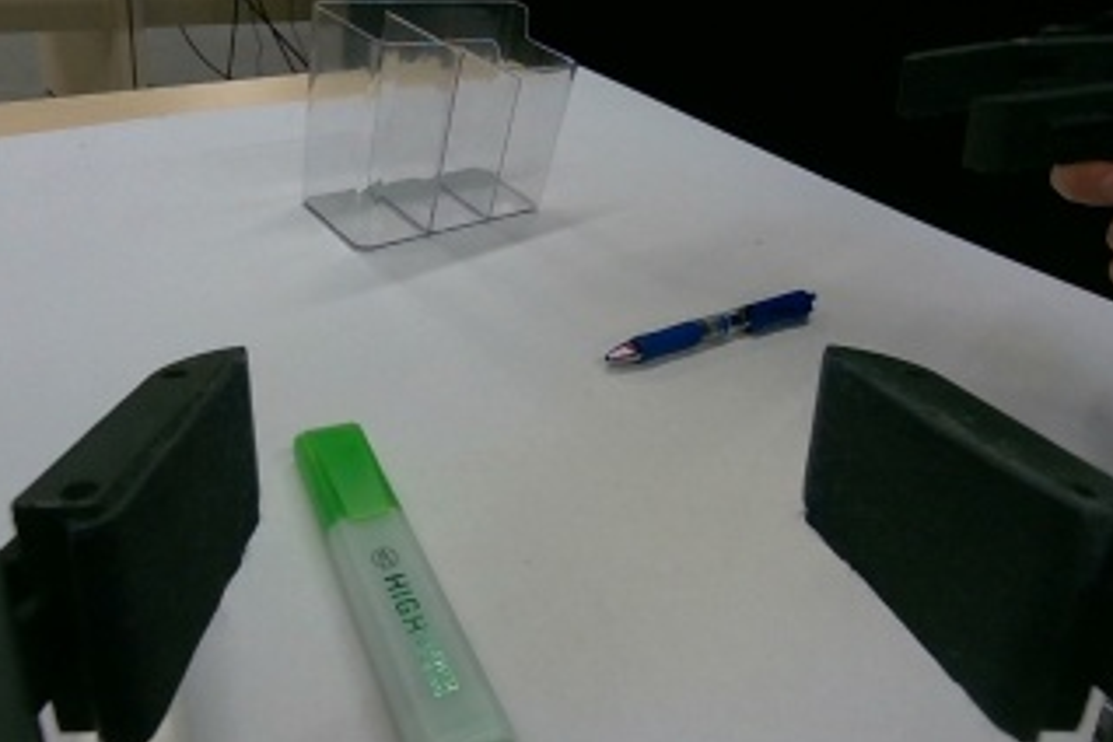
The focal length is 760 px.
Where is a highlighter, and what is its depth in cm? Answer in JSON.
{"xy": [404, 617], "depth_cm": 20.2}
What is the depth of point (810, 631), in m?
0.238
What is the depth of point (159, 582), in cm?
6.6
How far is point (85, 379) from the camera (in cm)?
27.0
